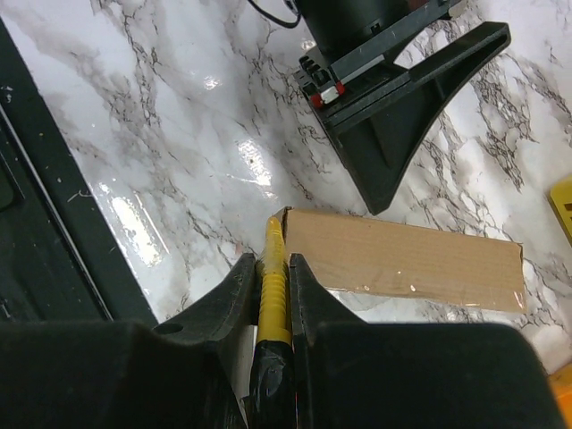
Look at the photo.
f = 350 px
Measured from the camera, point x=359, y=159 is 20.8 centimetres away.
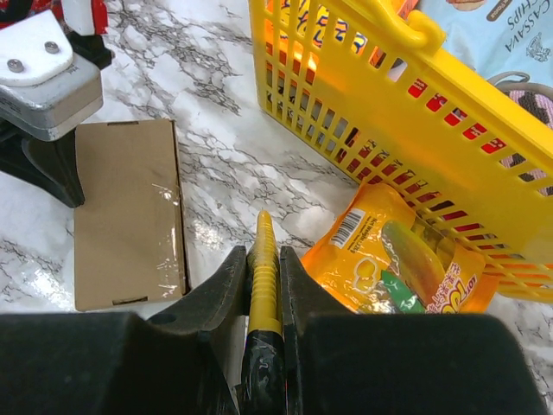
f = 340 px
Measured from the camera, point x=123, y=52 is 41.9 centimetres away.
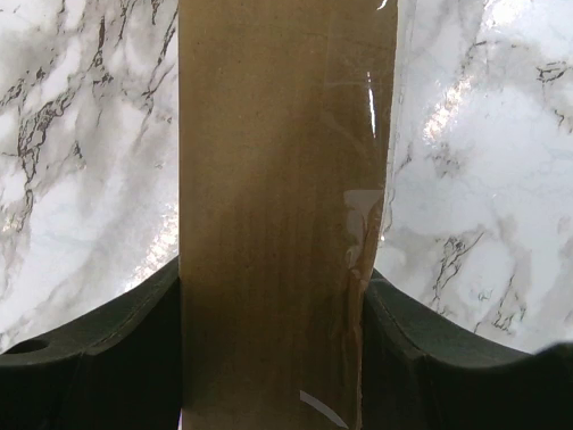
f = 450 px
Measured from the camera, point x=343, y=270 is 11.1 centimetres away.
